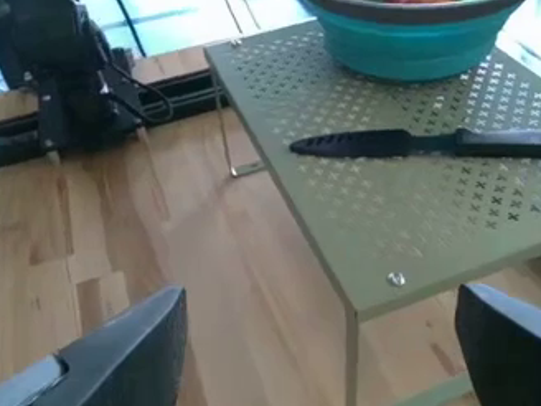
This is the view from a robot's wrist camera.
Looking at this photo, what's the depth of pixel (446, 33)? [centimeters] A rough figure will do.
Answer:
Roughly 36 cm from the viewpoint.
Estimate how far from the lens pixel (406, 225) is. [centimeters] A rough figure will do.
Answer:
That's 32 cm.
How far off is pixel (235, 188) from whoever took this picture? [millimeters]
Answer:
Close to 580 mm.
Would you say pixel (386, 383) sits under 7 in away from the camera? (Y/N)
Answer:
N
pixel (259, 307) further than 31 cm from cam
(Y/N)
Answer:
Y
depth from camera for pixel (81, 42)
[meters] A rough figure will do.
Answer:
It's roughly 0.59 m from the lens.
